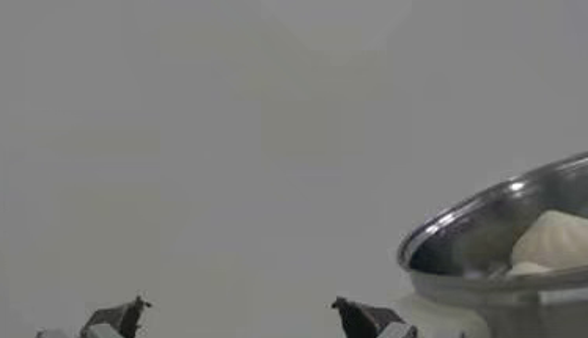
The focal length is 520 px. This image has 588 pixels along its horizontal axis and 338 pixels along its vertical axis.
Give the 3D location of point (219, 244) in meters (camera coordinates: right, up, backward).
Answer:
(-0.091, -0.090, -0.610)

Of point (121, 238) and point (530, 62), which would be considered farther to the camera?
point (530, 62)

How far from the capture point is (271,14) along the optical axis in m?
0.61

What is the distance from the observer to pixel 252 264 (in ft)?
2.03

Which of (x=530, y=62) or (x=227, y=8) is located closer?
(x=227, y=8)

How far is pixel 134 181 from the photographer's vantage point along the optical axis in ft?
1.93

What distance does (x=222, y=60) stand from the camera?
0.60 metres

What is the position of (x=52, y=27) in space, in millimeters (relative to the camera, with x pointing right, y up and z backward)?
(-277, 163, -565)

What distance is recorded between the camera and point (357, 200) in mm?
638

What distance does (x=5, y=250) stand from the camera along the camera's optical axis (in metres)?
0.57

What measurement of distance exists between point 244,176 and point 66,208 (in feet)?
0.70

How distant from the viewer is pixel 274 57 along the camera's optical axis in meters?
0.61

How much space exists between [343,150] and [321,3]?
171 mm

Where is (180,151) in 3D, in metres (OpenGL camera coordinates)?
(-0.135, 0.020, -0.596)

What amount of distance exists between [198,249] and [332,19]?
1.020ft

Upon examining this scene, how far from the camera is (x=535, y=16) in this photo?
0.67 metres

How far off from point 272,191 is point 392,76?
0.20 metres

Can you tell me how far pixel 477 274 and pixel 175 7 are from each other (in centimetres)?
41.9

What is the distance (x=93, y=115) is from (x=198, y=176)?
142mm

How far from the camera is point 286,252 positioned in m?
0.62

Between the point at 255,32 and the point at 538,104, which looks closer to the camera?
the point at 255,32
